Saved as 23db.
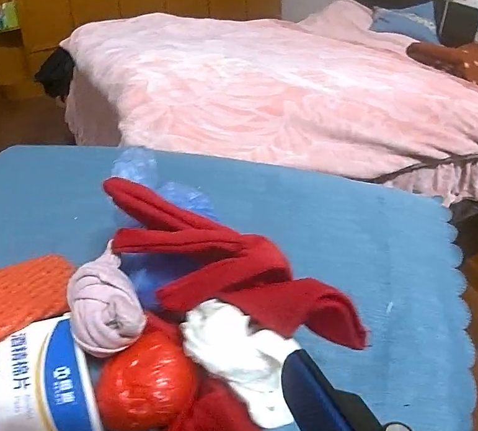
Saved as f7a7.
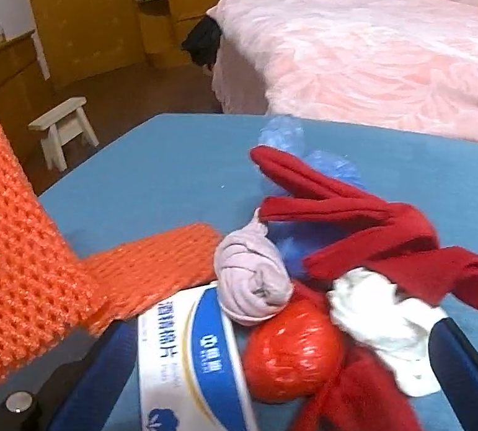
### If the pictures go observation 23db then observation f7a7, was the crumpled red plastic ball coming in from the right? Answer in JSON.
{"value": "no"}

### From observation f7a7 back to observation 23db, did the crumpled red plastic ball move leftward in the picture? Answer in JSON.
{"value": "yes"}

